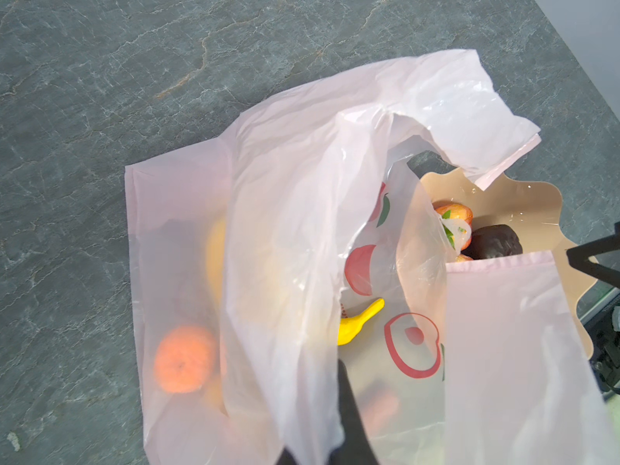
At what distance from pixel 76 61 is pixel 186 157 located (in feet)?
0.605

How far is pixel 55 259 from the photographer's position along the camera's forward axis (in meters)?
0.293

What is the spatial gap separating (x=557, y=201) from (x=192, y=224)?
451 mm

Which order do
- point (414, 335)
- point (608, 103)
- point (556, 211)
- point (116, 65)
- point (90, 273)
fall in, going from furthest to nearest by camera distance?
point (608, 103), point (116, 65), point (556, 211), point (90, 273), point (414, 335)

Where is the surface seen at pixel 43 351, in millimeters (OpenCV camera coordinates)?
(-267, 112, 275)

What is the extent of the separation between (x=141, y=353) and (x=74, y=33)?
389 millimetres

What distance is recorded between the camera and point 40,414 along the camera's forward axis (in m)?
0.265

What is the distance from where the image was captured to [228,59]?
14.53 inches

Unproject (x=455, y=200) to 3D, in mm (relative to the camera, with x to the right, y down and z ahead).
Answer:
(193, -40, 338)

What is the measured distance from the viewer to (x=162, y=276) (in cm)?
30.1

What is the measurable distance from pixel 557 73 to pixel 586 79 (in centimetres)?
6.3

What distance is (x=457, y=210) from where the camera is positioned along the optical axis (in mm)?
303

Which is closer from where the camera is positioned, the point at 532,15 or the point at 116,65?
the point at 116,65

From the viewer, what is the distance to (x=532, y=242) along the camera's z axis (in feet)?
1.103

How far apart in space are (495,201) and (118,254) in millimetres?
471

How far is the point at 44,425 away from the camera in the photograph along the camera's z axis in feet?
0.864

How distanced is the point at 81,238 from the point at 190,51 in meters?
0.264

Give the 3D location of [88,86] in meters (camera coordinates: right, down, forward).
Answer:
(-0.276, -0.171, 0.336)

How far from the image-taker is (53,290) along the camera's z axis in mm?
287

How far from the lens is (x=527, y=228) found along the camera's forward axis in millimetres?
337

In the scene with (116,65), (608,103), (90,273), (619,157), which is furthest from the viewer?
(608,103)

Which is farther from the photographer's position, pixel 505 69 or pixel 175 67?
pixel 505 69

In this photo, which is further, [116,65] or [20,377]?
[116,65]
